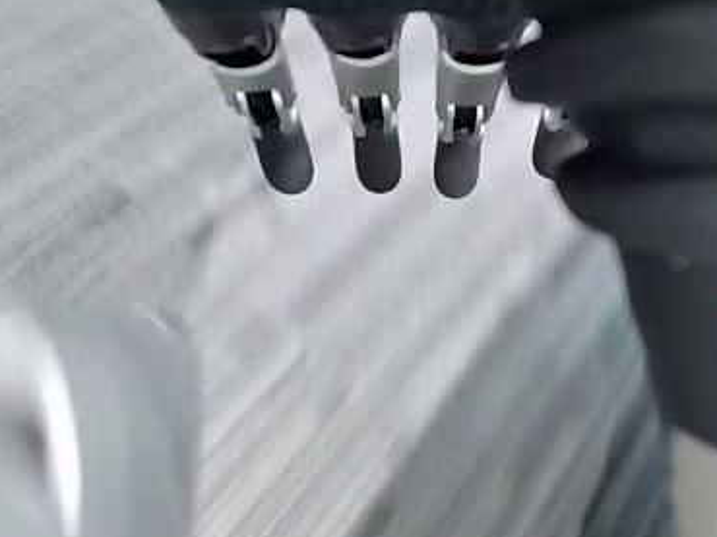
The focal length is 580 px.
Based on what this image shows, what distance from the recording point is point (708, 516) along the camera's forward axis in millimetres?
73

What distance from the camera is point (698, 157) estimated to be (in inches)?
2.15

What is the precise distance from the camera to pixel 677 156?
0.184ft

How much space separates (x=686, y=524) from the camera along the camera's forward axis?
0.254 feet

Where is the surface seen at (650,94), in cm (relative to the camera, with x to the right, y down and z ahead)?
(2.8, -1.7, 5.3)

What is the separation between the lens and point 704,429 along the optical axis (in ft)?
0.23

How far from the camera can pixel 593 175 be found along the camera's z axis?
0.212 ft

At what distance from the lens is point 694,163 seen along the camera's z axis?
5.5 cm

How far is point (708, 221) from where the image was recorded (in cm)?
5.4

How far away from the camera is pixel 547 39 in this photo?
0.202 ft
